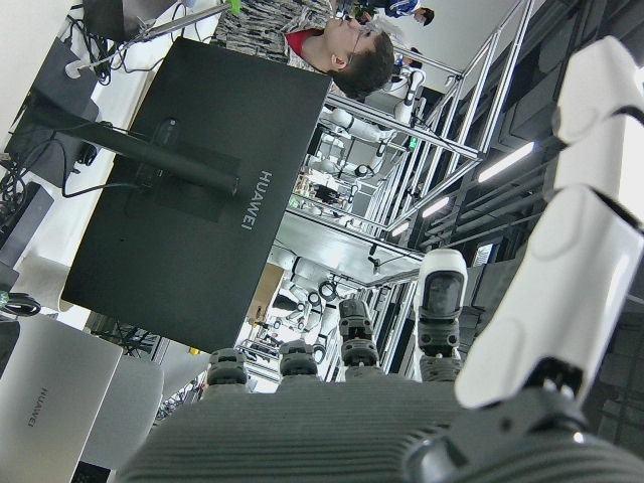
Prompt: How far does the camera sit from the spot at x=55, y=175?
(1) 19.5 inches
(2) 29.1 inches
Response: 2

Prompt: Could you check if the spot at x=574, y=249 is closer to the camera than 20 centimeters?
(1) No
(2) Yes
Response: 2

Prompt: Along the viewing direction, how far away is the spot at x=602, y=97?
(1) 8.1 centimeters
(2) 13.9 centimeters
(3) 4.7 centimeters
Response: 2

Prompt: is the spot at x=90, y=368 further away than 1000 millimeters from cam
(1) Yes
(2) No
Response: 2

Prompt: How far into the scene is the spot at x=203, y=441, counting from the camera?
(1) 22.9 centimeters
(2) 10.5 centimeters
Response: 2

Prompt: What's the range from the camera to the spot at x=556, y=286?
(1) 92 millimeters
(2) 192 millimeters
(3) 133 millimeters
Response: 1

